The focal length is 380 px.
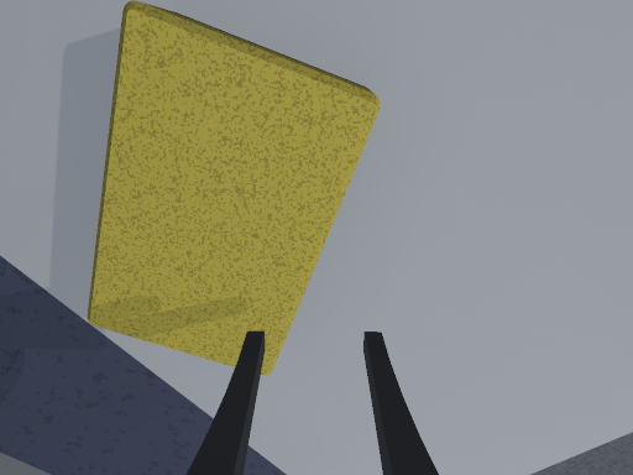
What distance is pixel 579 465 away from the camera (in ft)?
5.216

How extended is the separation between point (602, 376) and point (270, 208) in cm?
16.6

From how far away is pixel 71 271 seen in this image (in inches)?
6.13

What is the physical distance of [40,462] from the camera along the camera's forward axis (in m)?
0.210

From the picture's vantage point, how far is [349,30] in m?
0.115

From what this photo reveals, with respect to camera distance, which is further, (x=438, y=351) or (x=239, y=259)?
(x=438, y=351)

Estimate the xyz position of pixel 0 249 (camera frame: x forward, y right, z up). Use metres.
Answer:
(0.153, -0.126, -0.005)

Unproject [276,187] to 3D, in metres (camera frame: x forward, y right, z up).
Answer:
(0.108, -0.011, 0.014)

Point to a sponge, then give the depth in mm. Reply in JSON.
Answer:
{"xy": [216, 184], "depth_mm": 109}

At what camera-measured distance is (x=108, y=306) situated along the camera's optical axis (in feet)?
0.421

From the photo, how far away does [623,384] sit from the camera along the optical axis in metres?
0.169

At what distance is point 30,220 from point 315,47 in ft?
0.409

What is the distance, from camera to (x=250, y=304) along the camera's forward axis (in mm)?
126

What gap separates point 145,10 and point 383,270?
111 mm

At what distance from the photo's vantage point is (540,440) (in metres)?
0.186

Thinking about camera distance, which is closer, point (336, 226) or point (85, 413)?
point (336, 226)

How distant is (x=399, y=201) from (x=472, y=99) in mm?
40
